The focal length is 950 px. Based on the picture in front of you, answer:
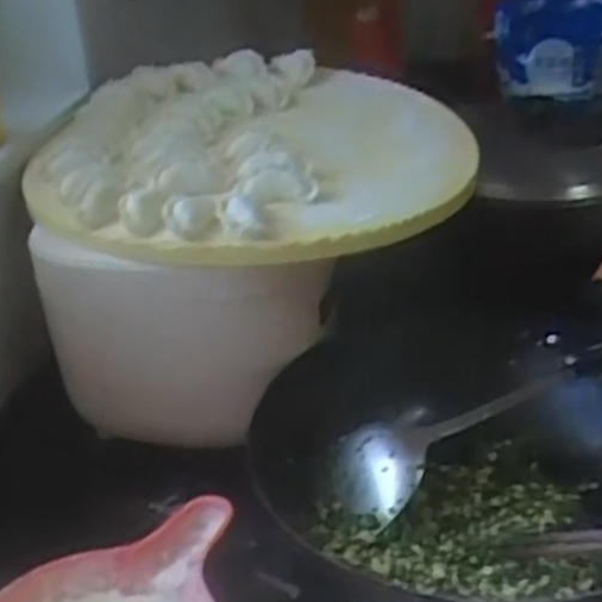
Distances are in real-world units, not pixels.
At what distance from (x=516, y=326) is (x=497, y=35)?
3.041 feet

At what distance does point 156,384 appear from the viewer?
0.832m

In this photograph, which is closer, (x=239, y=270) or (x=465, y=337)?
(x=239, y=270)

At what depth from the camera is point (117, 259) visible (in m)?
0.720

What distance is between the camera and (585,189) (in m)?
1.032

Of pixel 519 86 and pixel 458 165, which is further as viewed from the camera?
pixel 519 86

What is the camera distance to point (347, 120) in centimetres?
86.8

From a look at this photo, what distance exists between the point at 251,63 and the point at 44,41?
0.728ft

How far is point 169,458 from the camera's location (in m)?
0.830

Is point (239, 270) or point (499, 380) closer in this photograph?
point (239, 270)

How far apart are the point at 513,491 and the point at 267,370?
0.748 ft

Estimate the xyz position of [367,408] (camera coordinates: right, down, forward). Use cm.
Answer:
(5.4, 8.8, 77.7)

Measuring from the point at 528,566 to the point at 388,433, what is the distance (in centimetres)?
14.2

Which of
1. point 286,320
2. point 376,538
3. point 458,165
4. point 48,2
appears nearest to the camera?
point 376,538

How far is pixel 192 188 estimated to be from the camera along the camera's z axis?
788 mm

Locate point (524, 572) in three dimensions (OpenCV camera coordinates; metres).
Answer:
(0.152, 0.185, 0.641)

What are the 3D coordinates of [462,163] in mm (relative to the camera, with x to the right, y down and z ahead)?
(141, -119, 846)

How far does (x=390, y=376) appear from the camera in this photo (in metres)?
0.796

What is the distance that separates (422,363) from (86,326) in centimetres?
28.8

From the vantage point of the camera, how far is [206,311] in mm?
757

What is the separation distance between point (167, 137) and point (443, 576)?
43.8cm

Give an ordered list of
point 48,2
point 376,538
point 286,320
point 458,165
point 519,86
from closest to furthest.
point 376,538, point 286,320, point 458,165, point 48,2, point 519,86

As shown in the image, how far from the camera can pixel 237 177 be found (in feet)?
2.631
